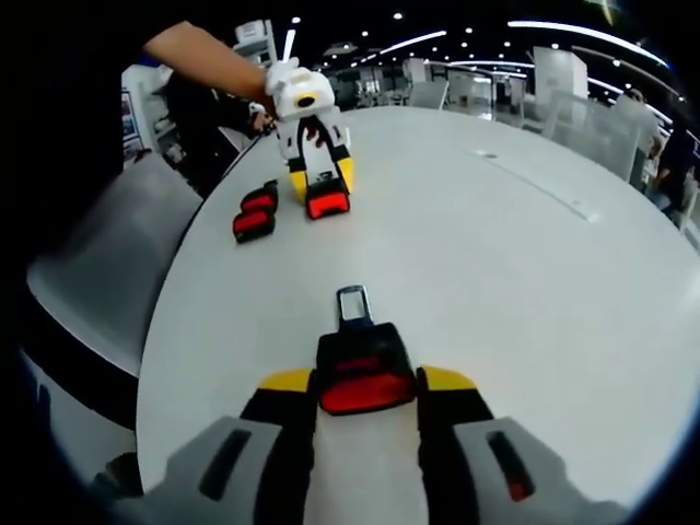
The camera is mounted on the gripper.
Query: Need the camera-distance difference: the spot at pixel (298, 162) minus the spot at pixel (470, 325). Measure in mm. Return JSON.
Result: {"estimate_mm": 136}
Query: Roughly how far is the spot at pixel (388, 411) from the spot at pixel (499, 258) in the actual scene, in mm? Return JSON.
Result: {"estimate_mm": 159}
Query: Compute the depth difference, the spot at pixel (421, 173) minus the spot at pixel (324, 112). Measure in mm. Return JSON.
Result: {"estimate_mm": 81}
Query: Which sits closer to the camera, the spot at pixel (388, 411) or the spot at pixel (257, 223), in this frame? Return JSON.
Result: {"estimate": "spot at pixel (388, 411)"}
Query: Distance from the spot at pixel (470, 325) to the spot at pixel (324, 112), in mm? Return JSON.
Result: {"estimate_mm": 302}
